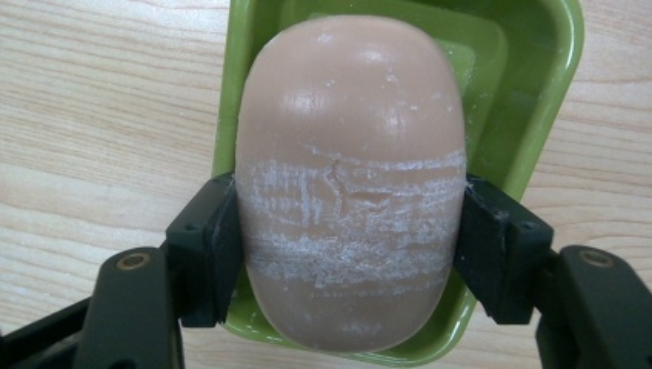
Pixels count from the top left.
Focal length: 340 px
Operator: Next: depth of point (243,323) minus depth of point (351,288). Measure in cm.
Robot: 3.8 cm.
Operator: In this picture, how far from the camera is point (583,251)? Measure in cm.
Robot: 6.7 cm.
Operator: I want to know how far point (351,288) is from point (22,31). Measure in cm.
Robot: 14.7 cm.
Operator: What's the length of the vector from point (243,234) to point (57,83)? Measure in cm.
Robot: 10.4 cm.
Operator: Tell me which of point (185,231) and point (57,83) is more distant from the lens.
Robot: Point (57,83).
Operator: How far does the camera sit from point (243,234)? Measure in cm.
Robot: 8.5 cm.
